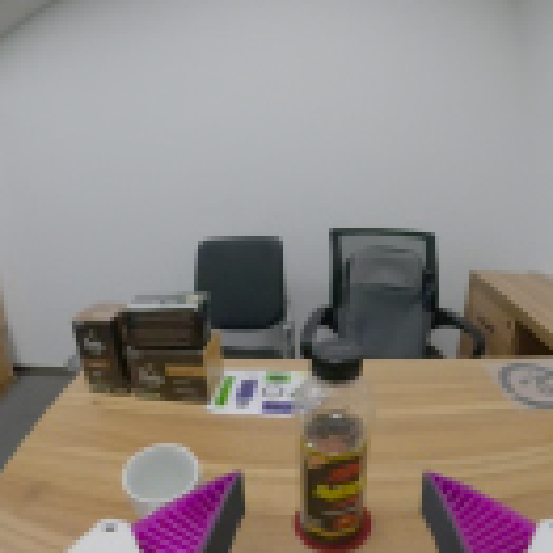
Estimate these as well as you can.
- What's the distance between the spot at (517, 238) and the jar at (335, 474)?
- 1.90 m
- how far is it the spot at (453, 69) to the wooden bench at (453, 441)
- 1.77 m
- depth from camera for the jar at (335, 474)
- 0.27 m
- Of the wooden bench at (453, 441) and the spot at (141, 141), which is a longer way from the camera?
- the spot at (141, 141)
